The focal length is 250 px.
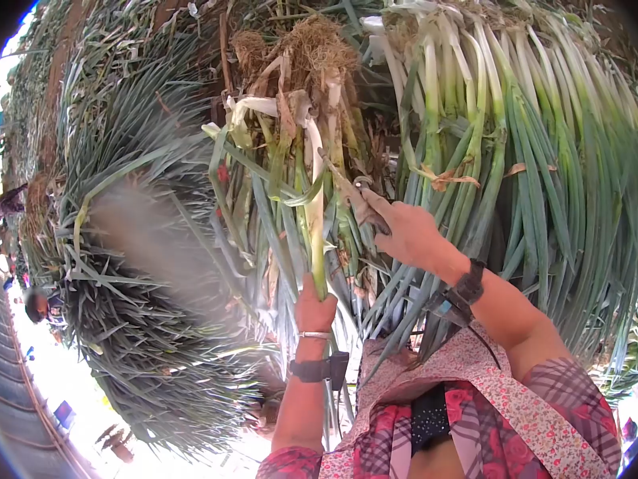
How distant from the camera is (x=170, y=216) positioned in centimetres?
71.7

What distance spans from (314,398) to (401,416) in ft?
0.527

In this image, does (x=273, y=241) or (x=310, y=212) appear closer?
(x=310, y=212)

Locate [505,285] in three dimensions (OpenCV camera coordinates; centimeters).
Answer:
(25.0, 6.0, 25.5)

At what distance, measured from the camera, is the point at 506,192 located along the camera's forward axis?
408 mm

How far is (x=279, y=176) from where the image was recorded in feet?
1.571

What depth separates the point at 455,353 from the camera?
1.449ft

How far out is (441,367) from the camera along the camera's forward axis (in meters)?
0.402

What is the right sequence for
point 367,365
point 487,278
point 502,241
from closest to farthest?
point 487,278 < point 502,241 < point 367,365

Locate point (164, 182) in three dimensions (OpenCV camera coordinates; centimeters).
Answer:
(-54.3, -20.4, 72.3)

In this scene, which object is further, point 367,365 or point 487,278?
point 367,365

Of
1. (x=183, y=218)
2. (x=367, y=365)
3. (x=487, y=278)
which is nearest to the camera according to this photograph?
(x=487, y=278)

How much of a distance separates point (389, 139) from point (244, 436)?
1923mm

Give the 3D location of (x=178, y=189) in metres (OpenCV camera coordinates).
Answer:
(-0.505, -0.184, 0.768)

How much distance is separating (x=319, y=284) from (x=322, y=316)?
66mm

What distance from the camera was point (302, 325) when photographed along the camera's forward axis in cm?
39.7

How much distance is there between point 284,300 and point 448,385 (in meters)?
0.467

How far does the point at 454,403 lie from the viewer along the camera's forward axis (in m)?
0.201

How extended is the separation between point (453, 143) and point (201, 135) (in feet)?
2.274

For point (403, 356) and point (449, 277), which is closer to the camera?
point (449, 277)

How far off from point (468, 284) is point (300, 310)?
269 millimetres

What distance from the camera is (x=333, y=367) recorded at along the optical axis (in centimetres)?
37.1

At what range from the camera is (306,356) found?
0.361 meters
